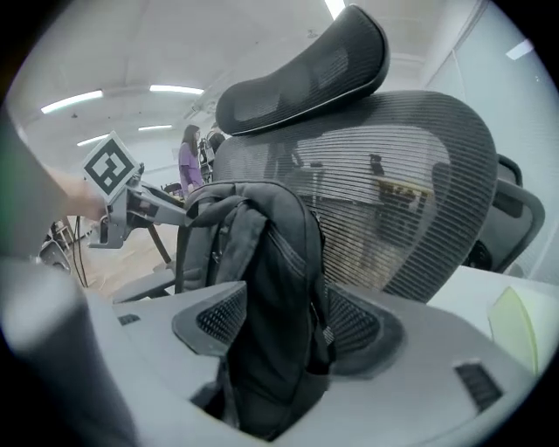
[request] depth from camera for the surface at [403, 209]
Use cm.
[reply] 10.2 centimeters.
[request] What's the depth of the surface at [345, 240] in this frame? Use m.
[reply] The surface at [345, 240] sits about 0.155 meters away.
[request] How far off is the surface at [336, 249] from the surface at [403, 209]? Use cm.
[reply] About 9.3 centimeters apart.
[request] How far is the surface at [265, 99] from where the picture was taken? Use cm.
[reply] It's 21.2 centimeters away.
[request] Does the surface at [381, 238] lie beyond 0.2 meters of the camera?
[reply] No.
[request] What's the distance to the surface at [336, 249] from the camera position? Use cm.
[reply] Somewhere near 16.5 centimeters.
